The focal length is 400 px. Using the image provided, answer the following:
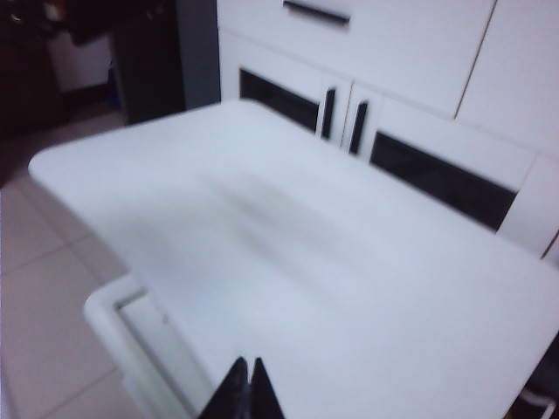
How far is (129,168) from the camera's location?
65.4 centimetres

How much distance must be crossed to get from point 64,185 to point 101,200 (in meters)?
0.073

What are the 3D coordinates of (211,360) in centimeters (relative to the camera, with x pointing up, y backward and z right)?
(-15.2, -39.9, -7.3)

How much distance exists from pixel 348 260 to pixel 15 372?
1186 millimetres

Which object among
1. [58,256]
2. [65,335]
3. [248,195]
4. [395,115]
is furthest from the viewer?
[58,256]

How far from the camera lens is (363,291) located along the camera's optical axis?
48.5cm

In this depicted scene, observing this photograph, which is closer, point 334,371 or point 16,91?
point 334,371

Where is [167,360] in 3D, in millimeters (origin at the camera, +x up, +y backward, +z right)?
(-306, -803, -236)

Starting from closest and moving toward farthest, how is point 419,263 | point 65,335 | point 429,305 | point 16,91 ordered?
point 429,305
point 419,263
point 65,335
point 16,91

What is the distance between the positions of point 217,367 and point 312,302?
0.427 ft

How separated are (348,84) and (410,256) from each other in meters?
0.366

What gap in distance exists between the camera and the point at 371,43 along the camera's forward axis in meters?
0.678

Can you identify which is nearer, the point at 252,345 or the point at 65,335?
the point at 252,345

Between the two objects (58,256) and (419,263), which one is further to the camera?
(58,256)

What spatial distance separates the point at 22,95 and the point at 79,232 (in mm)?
1065

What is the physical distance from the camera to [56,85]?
232.3 centimetres

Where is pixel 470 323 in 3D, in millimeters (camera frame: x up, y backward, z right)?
(-133, -461, 215)

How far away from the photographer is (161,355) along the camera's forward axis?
809mm

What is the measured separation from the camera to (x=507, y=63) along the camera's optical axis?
544 millimetres

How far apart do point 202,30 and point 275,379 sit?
4.515ft

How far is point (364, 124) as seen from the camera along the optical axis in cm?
75.8

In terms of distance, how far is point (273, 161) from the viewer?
2.316ft

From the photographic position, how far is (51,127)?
7.799 ft
